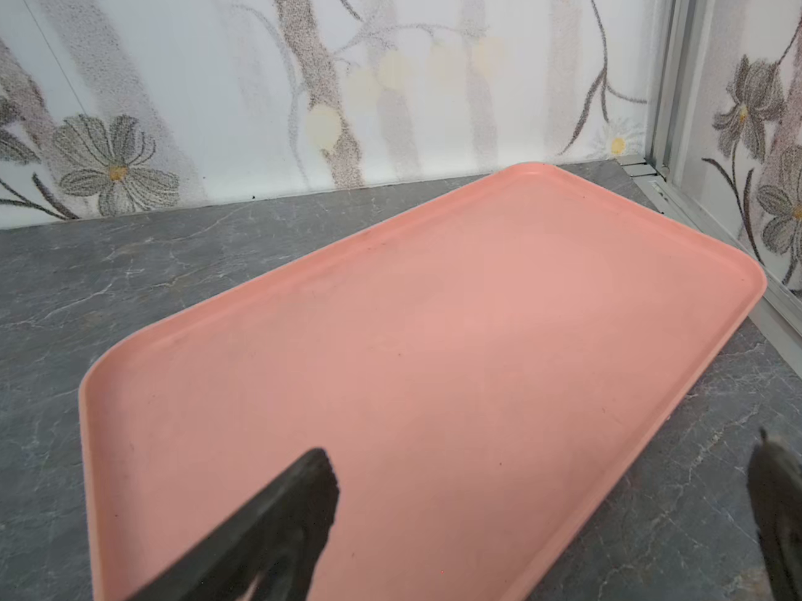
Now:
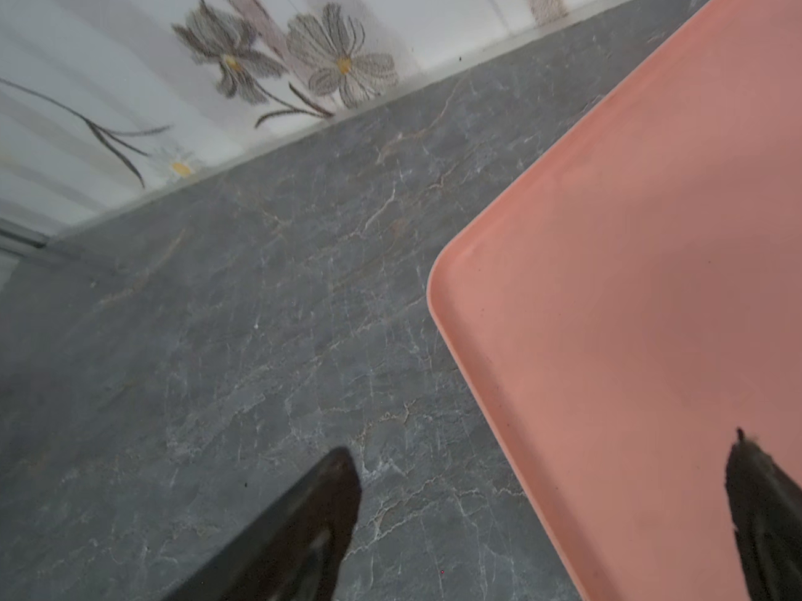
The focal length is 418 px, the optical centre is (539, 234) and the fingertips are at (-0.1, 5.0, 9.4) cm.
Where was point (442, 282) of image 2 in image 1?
[116, 368]
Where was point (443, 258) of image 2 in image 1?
[130, 343]
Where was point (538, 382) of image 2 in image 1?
[182, 468]
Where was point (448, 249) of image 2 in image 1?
[140, 333]
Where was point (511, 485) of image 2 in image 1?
[80, 597]
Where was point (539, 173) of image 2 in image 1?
[278, 279]
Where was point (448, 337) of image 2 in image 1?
[87, 426]
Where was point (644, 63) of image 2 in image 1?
[399, 216]
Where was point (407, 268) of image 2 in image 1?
[78, 358]
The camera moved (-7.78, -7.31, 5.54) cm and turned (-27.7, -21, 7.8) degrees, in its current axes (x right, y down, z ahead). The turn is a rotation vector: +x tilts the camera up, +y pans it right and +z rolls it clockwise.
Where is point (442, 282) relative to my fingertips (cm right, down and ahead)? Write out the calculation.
Same point in image 1: (116, 368)
Lens distortion: small
With the camera's turn undone = (116, 368) rotated by (27.7, 21, -7.8) degrees = (365, 186)
Shift in y = 186 − 282 = -96 px
Pixels from centre = 186 − 234 = -48 px
Depth = (focal length × move down − pixels from centre × move ahead) ÷ shift = (418 × (-7.31) − (-48) × 5.54) ÷ (-96) = (-3055.58 − (-265.92)) ÷ (-96) = -2789.66 ÷ (-96) = 29.1 cm
Right of the camera ≈ -6.7 cm
Down from the camera ≈ 3.1 cm
Offset = (right, down, depth) − fingertips = (-6.7, 3.1, 29.1) − (-0.1, 5.0, 9.4) = (-6.6, -1.9, 19.7) cm
Is that point where the fingertips would close? no
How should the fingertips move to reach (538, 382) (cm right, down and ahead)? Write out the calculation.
Same point in image 1: (182, 468)
Lens distortion: small
With the camera's turn undone = (182, 468) rotated by (27.7, 21, -7.8) degrees = (430, 249)
Shift in y = 249 − 382 = -133 px
Pixels from centre = 249 − 234 = 15 px
Depth = (focal length × move down − pixels from centre × move ahead) ÷ shift = (418 × (-7.31) − 15 × 5.54) ÷ (-133) = (-3055.58 − 83.1) ÷ (-133) = -3138.68 ÷ (-133) = 23.6 cm
Right of the camera ≈ 0.0 cm
Down from the camera ≈ 7.8 cm
Offset = (right, down, depth) − fingertips = (0.0, 7.8, 23.6) − (-0.1, 5.0, 9.4) = (0.1, 2.8, 14.2) cm
Is that point where the fingertips would close? no
